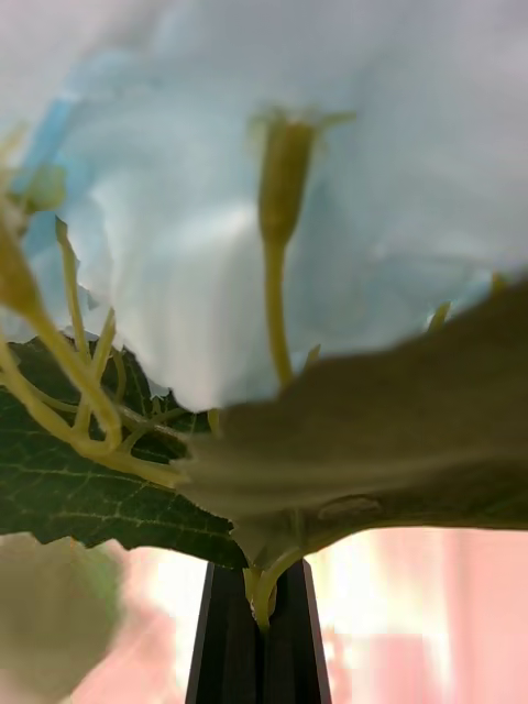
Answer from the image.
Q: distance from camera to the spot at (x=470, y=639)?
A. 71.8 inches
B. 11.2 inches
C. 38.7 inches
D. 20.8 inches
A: B
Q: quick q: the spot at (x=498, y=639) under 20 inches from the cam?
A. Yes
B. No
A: A
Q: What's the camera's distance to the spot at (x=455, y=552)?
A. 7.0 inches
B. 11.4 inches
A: B
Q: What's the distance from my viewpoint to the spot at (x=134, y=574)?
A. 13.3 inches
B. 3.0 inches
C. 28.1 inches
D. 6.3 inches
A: A
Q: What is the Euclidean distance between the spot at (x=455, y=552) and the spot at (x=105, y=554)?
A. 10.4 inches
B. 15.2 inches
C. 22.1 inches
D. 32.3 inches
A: A
